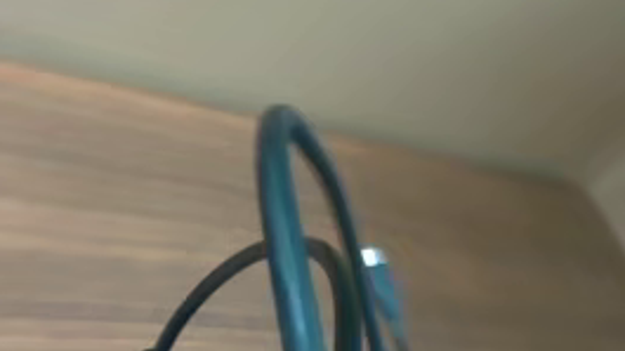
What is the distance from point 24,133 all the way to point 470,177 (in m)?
0.52

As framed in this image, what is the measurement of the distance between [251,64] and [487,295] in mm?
330

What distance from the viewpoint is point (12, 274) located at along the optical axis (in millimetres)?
499

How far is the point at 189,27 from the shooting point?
658mm

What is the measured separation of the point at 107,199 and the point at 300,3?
0.780 feet

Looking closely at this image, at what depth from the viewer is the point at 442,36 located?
75.0 centimetres

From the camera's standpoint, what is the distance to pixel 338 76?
75.5 centimetres

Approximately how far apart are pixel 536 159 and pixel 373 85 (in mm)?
303

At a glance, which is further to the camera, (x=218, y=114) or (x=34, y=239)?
(x=218, y=114)

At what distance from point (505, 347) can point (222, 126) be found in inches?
13.54

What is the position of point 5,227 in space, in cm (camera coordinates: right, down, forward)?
(-20.6, 3.5, 52.0)

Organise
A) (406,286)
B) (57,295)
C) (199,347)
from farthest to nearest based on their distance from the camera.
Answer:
(406,286), (199,347), (57,295)

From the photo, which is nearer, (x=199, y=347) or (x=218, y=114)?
(x=199, y=347)

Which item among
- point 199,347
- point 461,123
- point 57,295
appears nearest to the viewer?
point 57,295

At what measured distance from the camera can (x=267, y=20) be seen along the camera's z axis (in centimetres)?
67.5

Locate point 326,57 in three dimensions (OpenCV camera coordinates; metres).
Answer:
(0.014, -0.112, 0.730)

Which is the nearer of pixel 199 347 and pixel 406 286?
pixel 199 347

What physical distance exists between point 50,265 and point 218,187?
176mm

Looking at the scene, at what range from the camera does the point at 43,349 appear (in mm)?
476

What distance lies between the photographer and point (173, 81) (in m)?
0.70

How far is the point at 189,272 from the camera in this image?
0.58m

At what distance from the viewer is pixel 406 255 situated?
0.74m

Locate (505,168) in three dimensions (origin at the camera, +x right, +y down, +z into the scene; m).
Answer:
(0.247, -0.009, 0.967)
